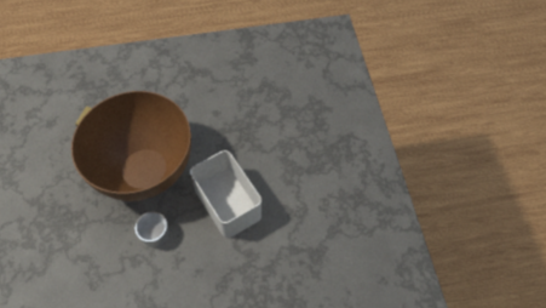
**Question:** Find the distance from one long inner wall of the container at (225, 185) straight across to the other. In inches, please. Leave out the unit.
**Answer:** 2.7

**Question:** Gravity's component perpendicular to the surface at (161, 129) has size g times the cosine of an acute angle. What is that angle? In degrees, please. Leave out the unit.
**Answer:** 52

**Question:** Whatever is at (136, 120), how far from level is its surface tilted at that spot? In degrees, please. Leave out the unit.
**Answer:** 58

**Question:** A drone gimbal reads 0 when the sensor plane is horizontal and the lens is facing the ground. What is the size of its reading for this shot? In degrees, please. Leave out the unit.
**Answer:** 30

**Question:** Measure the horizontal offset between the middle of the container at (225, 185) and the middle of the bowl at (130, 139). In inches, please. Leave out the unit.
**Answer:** 6.1

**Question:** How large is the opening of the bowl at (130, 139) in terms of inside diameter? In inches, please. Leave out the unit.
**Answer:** 7.0

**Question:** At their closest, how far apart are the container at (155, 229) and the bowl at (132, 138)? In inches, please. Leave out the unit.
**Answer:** 0.8

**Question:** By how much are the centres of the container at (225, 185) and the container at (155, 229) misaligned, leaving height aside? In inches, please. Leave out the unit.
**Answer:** 4.9

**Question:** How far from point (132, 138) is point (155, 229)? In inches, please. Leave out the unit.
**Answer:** 6.7

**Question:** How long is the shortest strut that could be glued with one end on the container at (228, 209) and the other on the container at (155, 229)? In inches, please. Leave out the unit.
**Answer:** 2.6

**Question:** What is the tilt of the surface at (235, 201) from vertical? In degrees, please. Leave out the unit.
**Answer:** 90

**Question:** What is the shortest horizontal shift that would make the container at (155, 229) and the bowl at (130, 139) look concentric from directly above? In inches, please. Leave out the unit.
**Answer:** 4.7

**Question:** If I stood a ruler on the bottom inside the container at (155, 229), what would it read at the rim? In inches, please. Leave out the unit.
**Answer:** 1.1

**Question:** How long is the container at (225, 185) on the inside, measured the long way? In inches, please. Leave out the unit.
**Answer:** 4.1

